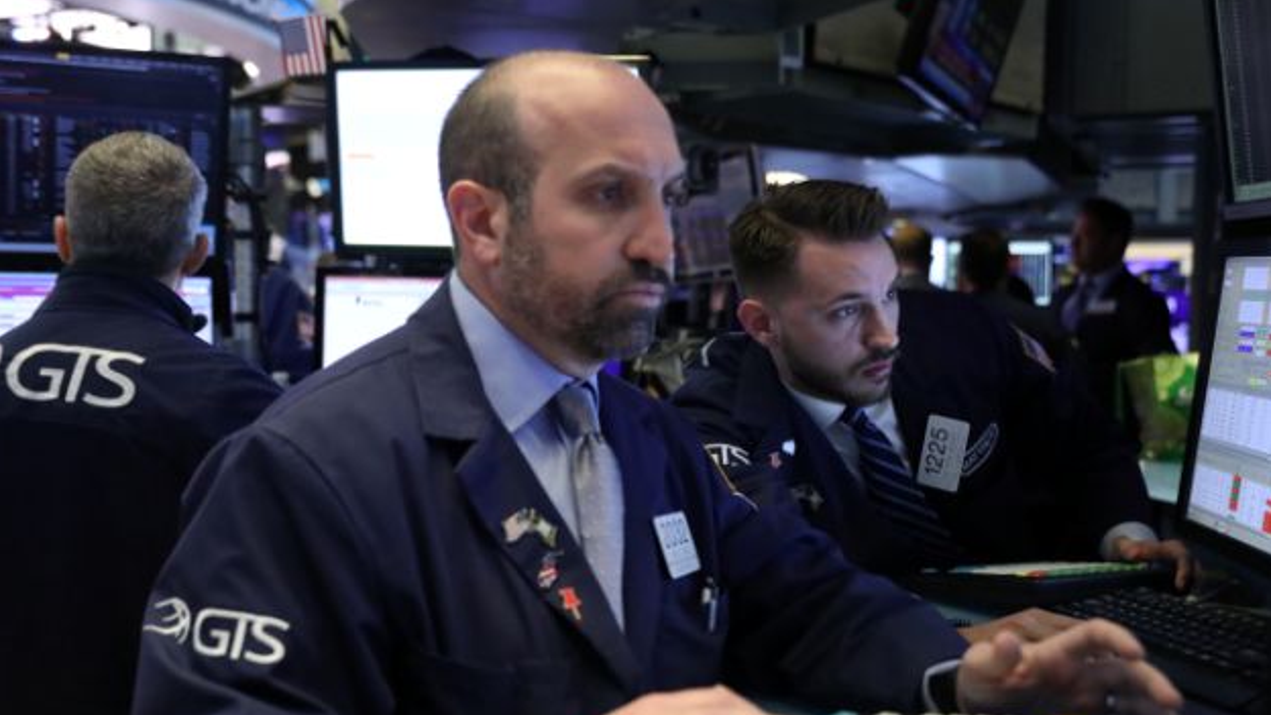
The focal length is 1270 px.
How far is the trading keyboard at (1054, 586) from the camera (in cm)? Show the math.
Endpoints: (912, 589), (1171, 576)
Physical span ≈ 36.7 cm
Apparent span = √((1171 - 912)² + (589 - 576)²) = 259 px
Distance = focal length × physical span / apparent span = 1270 × 36.7 / 259 = 180.0 cm
